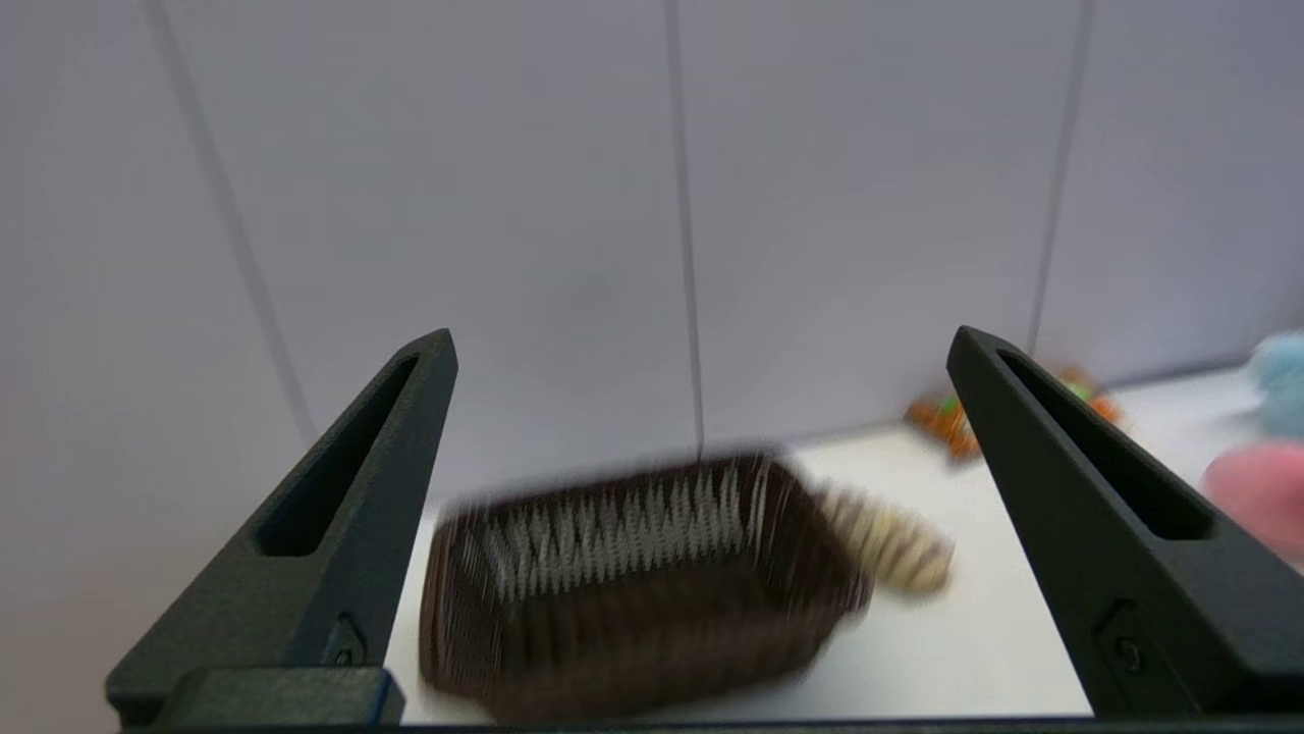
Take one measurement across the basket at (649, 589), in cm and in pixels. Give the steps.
Physical span ≈ 29.4 cm
Edge pixels: (421, 637), (842, 550)
Span in pixels = sqrt((842 - 421)^2 + (637 - 550)^2) = 430 px
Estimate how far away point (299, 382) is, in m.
0.63
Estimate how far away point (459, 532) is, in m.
0.53
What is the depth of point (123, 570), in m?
0.68
